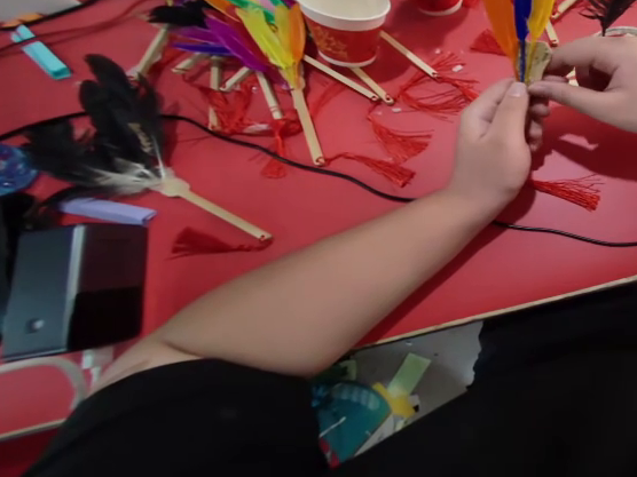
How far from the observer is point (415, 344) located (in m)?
1.082

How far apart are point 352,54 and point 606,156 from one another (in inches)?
11.12

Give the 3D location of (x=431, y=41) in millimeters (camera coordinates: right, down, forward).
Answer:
(90, -275, 372)

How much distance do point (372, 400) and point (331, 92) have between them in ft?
3.246

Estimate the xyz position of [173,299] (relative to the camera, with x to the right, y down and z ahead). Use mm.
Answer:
(-113, 67, 490)

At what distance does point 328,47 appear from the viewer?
14.65 inches

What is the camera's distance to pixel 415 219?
0.277 metres

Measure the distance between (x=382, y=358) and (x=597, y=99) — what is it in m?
1.080

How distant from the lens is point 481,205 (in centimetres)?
26.2

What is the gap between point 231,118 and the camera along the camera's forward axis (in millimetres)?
474

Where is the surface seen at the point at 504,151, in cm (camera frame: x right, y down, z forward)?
(10.7, -7.2, 23.1)

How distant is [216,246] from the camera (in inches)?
18.36

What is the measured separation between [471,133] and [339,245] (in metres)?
0.140

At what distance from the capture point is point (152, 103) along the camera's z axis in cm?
49.3

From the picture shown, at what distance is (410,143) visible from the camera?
0.372m

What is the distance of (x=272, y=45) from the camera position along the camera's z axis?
42.7 cm
